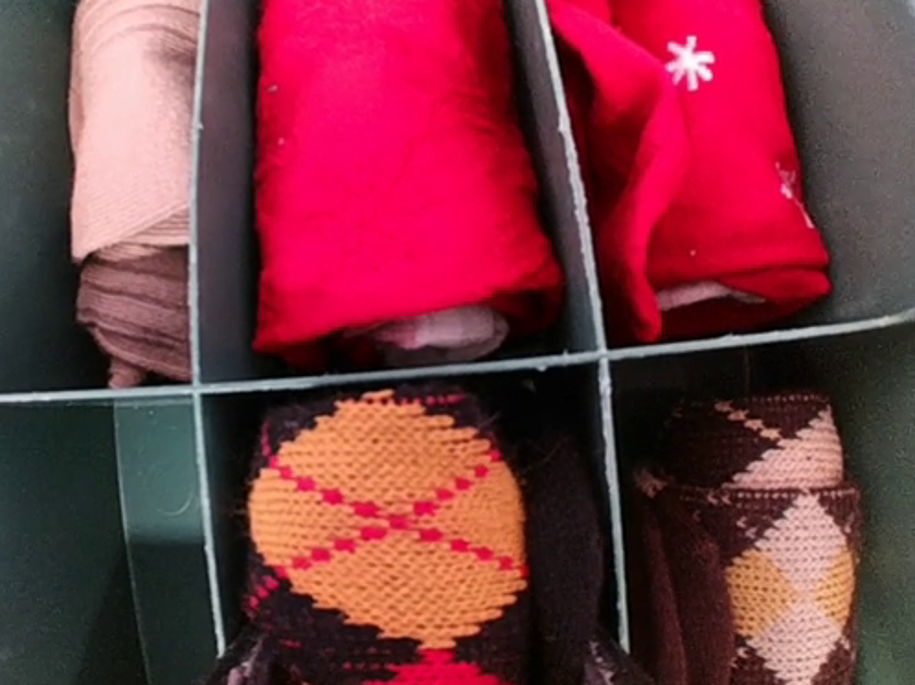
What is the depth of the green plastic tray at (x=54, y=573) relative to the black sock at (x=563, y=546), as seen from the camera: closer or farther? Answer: farther
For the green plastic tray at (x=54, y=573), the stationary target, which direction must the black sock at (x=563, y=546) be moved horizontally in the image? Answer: left
